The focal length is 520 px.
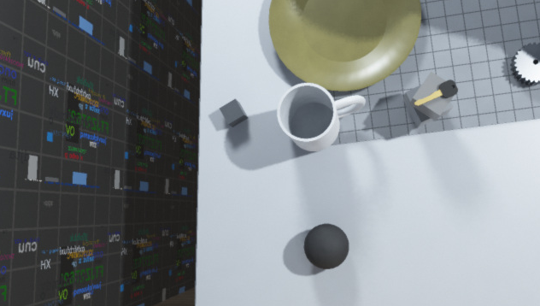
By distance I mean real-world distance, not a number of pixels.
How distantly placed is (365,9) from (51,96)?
0.451 metres

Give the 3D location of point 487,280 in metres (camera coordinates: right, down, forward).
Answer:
(0.272, 0.160, 0.637)

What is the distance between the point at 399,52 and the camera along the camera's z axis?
67.1 centimetres

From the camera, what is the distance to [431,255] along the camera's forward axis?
65.2cm

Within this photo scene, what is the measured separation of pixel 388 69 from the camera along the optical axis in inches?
26.33

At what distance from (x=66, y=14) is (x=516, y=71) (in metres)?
0.635

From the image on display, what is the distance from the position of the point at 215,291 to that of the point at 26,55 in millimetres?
396

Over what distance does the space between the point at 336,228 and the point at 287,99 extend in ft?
0.552

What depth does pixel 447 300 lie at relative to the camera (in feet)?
2.110

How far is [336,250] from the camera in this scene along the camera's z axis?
622 mm

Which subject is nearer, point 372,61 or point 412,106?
point 412,106

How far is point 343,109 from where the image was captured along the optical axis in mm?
664

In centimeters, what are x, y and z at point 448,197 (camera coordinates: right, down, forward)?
(22.8, 5.6, 65.7)

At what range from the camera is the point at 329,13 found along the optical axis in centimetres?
70.5

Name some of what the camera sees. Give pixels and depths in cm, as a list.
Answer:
- plate (344, 22): 70.0 cm
- mug (314, 115): 69.3 cm
- gear (533, 63): 65.2 cm
- key (443, 91): 59.0 cm

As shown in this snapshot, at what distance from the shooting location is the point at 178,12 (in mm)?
1268
